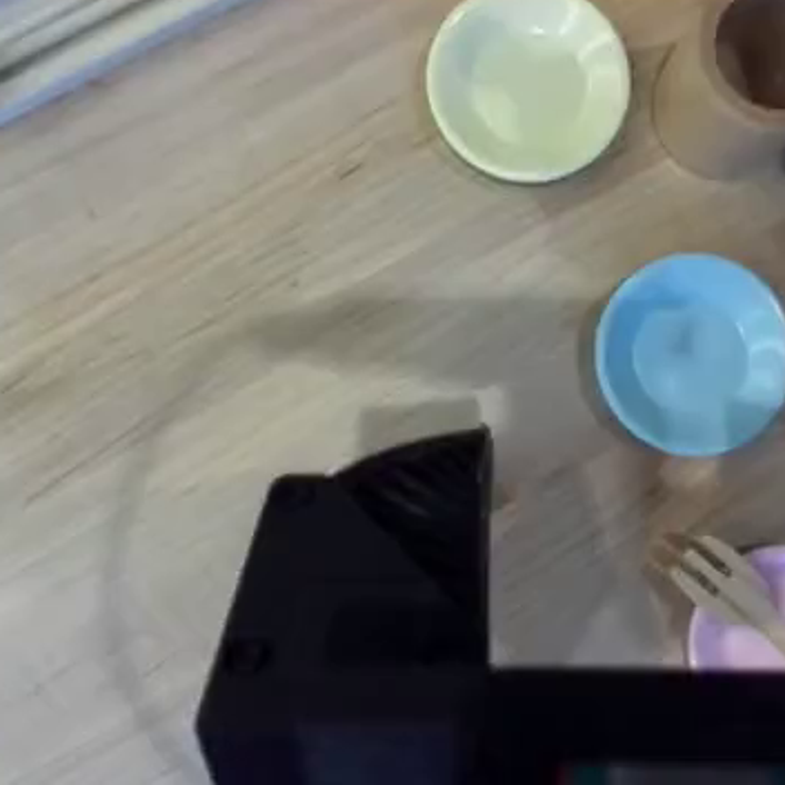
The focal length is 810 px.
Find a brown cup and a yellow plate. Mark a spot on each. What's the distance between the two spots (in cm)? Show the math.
Brown cup: at (768, 65), depth ~ 30.2 cm
Yellow plate: at (530, 83), depth ~ 32.7 cm
Gap in the image plane ~ 8.8 cm
Depth gap = 32.7 - 30.2 = 2.5 cm
Straight-line distance = sqrt(gap in the image plane**2 + depth gap**2) = sqrt(8.8**2 + 2.5**2) = 9.1 cm
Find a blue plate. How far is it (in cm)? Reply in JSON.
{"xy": [692, 350], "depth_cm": 32.6}
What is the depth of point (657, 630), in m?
0.326
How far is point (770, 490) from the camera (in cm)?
33.0
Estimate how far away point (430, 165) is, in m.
0.328
